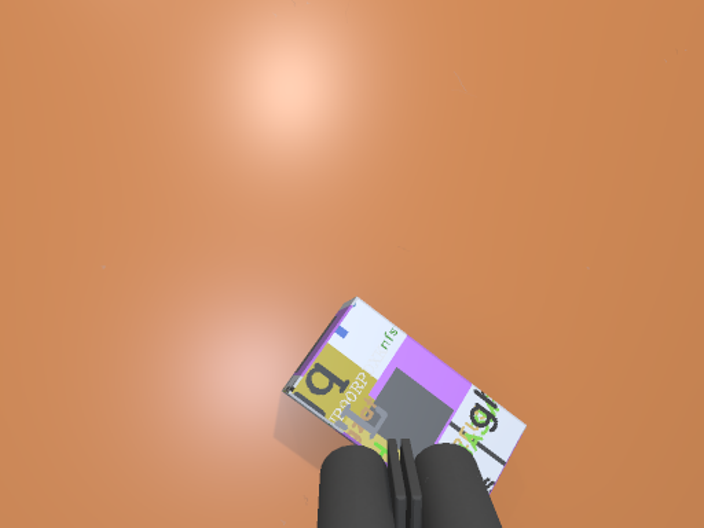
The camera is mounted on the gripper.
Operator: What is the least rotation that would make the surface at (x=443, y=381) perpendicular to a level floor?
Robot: roughly 90°
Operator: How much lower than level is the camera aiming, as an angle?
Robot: roughly 72°
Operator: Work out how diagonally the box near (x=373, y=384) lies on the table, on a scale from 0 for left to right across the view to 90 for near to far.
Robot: roughly 35°
